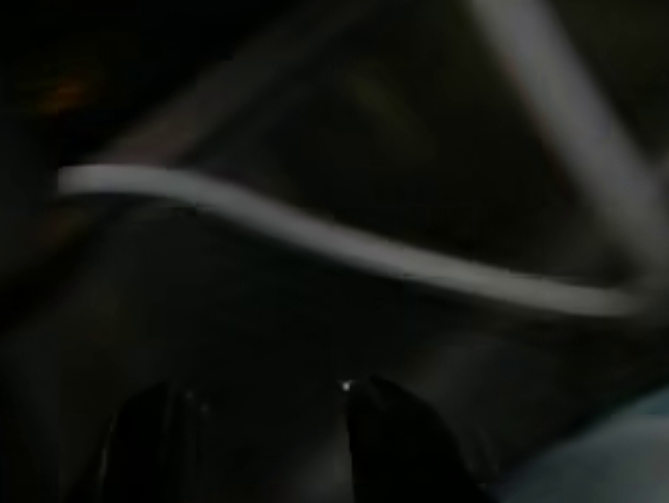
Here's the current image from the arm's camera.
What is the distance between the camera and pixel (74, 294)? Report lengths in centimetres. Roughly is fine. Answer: approx. 33 centimetres
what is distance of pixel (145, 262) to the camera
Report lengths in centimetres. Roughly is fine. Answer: approx. 34 centimetres
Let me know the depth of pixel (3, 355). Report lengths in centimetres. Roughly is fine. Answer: approx. 30 centimetres
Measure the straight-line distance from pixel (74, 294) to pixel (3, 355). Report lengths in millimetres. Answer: approx. 37 millimetres
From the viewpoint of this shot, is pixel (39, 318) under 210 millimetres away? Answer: no
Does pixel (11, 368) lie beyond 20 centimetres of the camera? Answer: yes
